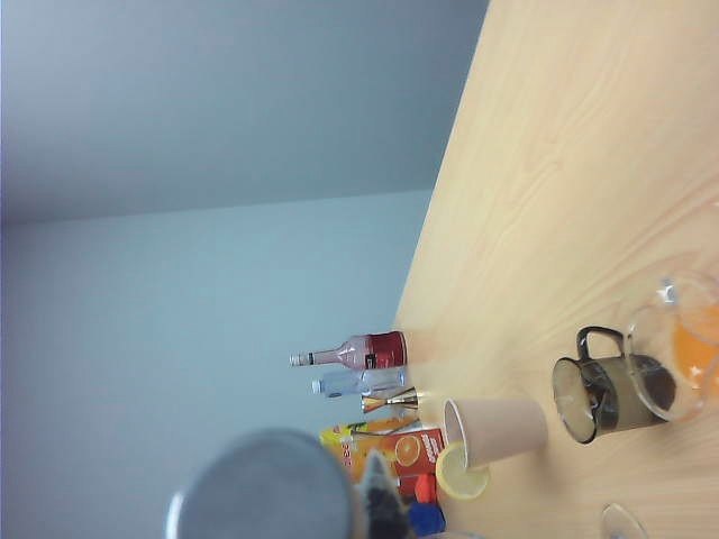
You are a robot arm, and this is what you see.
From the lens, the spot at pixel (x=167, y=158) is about 2.33m away.
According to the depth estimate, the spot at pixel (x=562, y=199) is 0.46m from the camera.
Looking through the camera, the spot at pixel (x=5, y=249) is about 2.49m away.
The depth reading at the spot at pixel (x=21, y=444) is 2.06m.
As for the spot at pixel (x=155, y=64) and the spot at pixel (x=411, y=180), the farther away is the spot at pixel (x=411, y=180).
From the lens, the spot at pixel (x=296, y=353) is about 2.34m away.
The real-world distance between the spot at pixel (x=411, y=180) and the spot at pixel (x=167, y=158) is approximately 1.25m.
